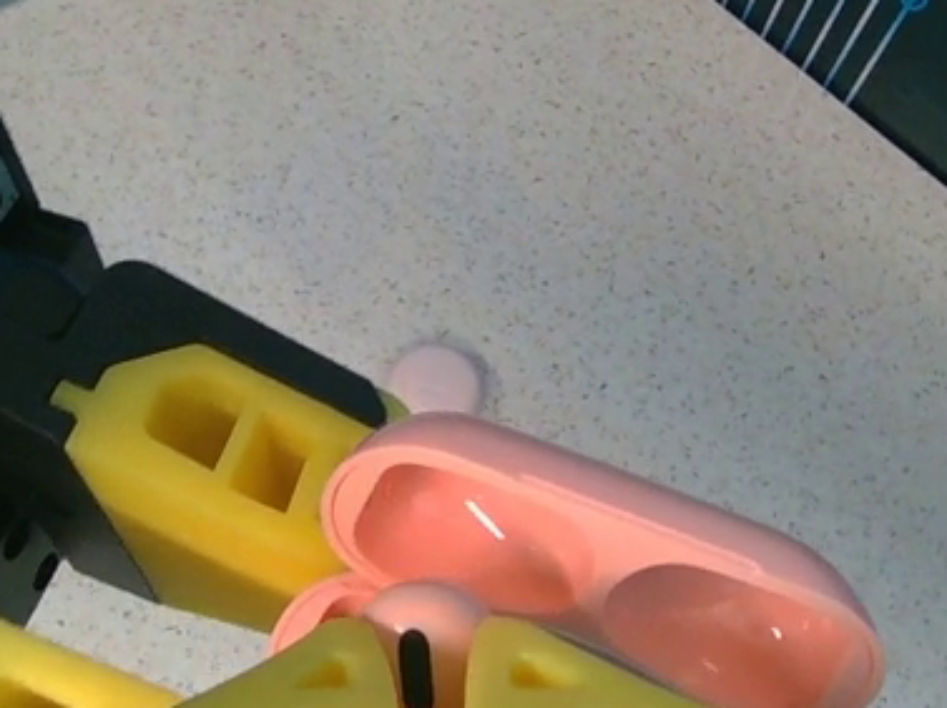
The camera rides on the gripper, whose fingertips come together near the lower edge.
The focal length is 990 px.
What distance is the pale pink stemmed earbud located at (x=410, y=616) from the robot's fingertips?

0.006m

